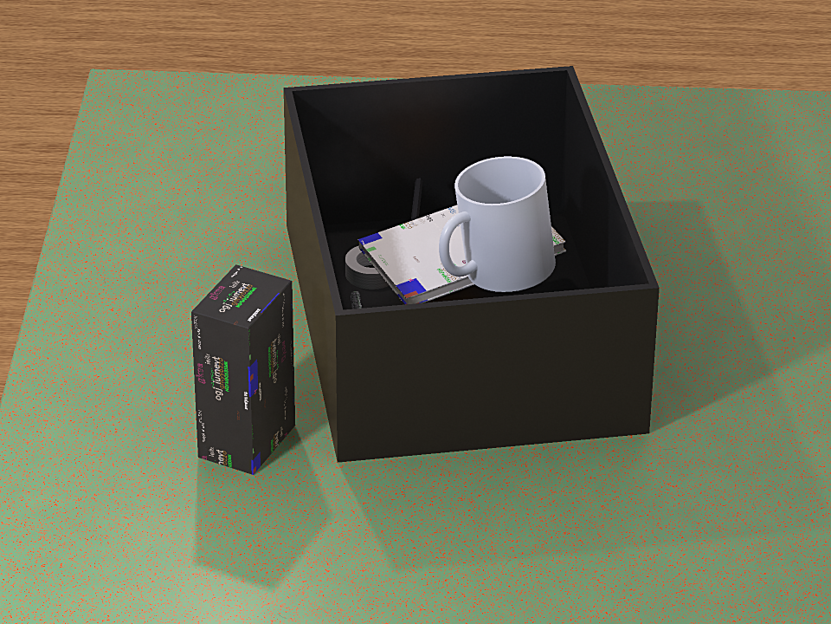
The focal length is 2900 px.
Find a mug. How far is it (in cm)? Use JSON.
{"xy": [501, 225], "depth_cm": 272.4}
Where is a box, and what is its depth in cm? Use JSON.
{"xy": [244, 368], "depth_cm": 263.5}
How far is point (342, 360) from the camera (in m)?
2.653
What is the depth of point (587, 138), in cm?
289.9
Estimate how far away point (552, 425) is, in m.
2.736
